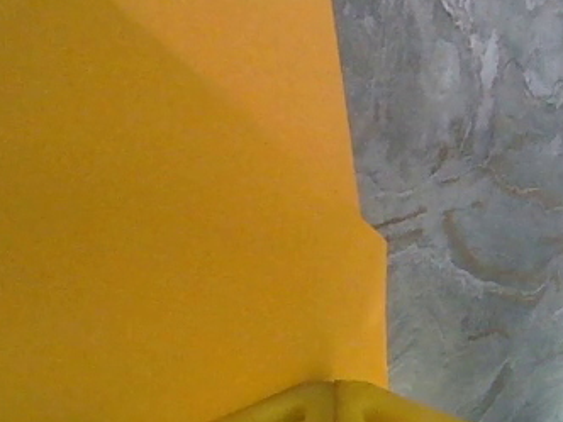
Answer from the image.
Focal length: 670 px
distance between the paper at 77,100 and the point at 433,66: 6 centimeters
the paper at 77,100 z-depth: 6 centimeters
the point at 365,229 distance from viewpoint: 9 centimeters
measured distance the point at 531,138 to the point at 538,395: 7 centimeters
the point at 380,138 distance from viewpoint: 9 centimeters
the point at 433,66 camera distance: 10 centimeters
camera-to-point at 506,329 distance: 14 centimeters
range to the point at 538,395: 16 centimeters
